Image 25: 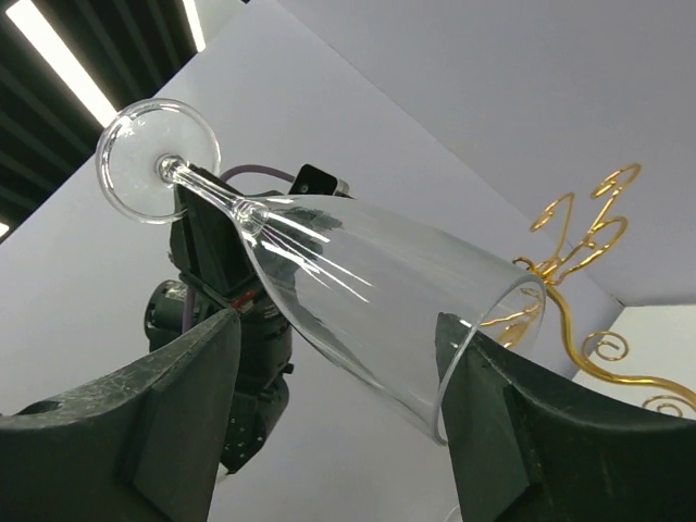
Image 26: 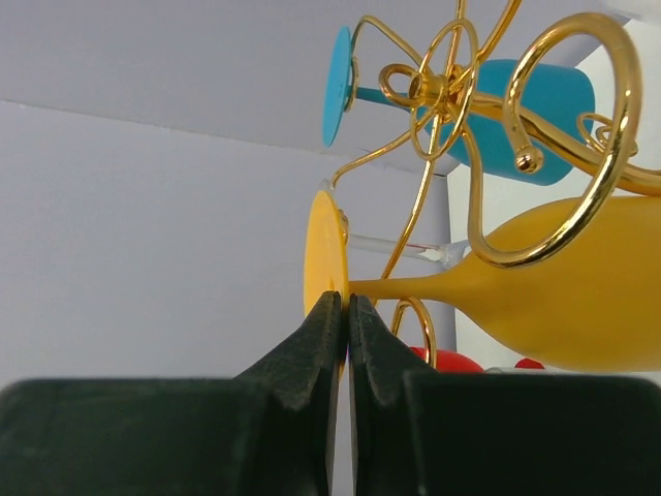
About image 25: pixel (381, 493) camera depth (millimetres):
820
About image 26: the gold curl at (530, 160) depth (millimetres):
93
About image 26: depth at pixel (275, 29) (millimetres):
525
